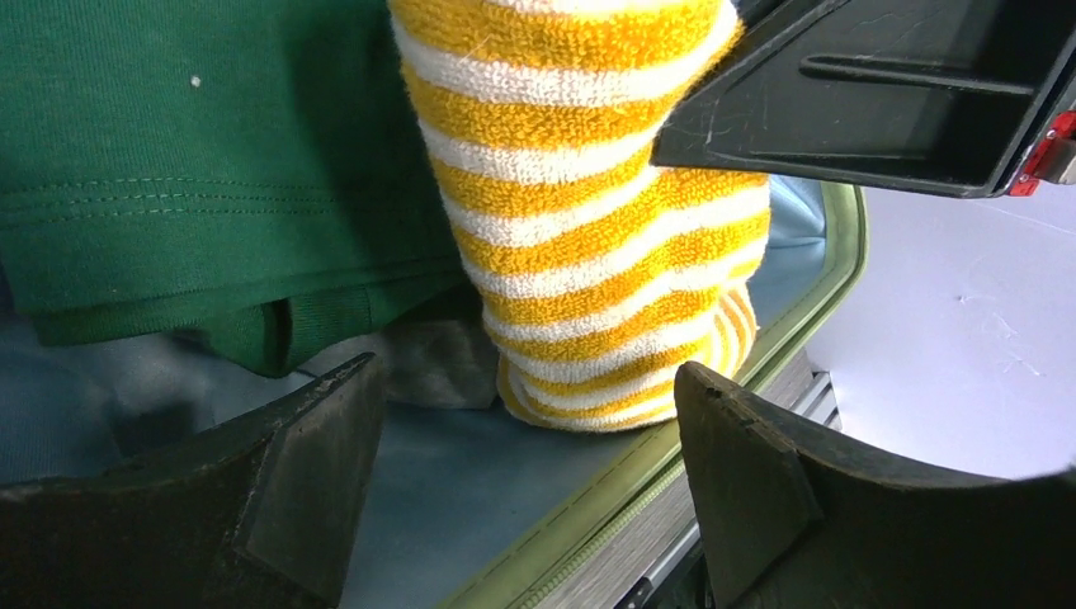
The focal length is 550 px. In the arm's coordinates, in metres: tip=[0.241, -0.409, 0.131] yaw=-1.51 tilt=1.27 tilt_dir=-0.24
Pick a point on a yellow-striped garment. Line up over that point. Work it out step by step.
Yellow-striped garment: pixel (614, 244)
Spot straight below the gripper: (528, 373)
Error right in the picture ≈ -0.011 m (measured in the arm's xy plane; from this camera angle, the point appears right of the landing spot)
Error up in the picture ≈ 0.024 m
Picture right, in the arm's axes = (cos(yaw), sin(yaw)) = (cos(-1.51), sin(-1.51)) = (0.061, -0.998)
Picture up, in the arm's axes = (-sin(yaw), cos(yaw)) = (0.998, 0.061)
Move = error right × picture right + error up × picture up = -0.011 × (0.061, -0.998) + 0.024 × (0.998, 0.061) = (0.023, 0.012) m
Target = tip + move = (0.241, -0.409) + (0.023, 0.012) = (0.264, -0.397) m
Distance to move = √(0.023² + 0.012²) = 0.026 m
Lined up before moving (within 0.02 m)? 0.026 ≥ 0.02, so no
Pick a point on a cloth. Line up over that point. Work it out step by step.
Cloth: pixel (222, 212)
Spot straight below the gripper: (528, 373)
Error right in the picture ≈ -0.076 m
Error up in the picture ≈ 0.028 m
Picture right, in the arm's axes = (cos(yaw), sin(yaw)) = (cos(-1.51), sin(-1.51)) = (0.061, -0.998)
Picture up, in the arm's axes = (-sin(yaw), cos(yaw)) = (0.998, 0.061)
Move = error right × picture right + error up × picture up = -0.076 × (0.061, -0.998) + 0.028 × (0.998, 0.061) = (0.023, 0.078) m
Target = tip + move = (0.241, -0.409) + (0.023, 0.078) = (0.264, -0.331) m
Distance to move = √(0.023² + 0.078²) = 0.081 m
Lined up before moving (within 0.02 m)? 0.081 ≥ 0.02, so no
